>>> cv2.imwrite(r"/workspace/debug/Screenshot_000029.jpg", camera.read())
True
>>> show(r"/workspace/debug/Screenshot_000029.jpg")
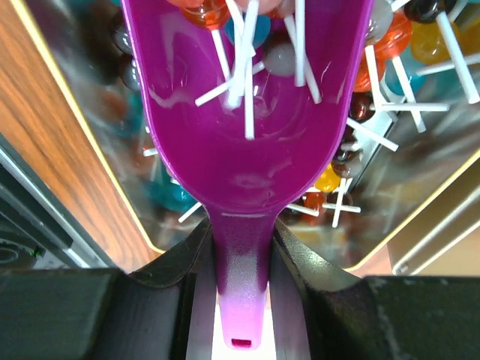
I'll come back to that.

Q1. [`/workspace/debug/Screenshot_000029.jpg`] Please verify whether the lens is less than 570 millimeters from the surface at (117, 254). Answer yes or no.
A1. Yes

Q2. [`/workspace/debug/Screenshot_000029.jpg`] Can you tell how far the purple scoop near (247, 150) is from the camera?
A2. 99 millimeters

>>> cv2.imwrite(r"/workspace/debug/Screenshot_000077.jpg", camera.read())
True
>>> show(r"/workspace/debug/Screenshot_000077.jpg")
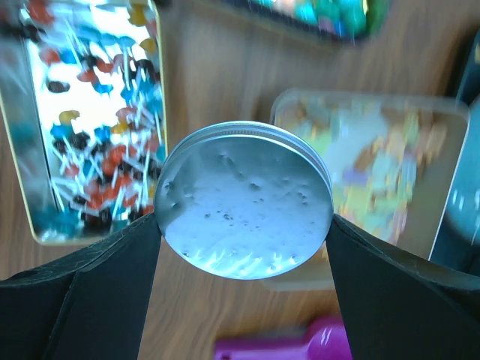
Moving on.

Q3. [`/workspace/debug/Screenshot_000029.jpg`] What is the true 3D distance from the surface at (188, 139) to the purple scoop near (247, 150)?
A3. 20 millimeters

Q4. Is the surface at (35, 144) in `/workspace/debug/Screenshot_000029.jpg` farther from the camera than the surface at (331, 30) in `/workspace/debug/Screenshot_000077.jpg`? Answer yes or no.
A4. No

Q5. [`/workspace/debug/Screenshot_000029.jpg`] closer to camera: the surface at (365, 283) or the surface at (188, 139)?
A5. The surface at (365, 283)

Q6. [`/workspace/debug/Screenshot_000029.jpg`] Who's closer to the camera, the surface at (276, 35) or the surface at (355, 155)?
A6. The surface at (276, 35)

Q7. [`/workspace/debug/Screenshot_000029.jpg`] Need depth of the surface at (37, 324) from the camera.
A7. 30 millimeters

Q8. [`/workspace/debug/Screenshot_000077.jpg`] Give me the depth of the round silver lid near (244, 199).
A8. 127 millimeters

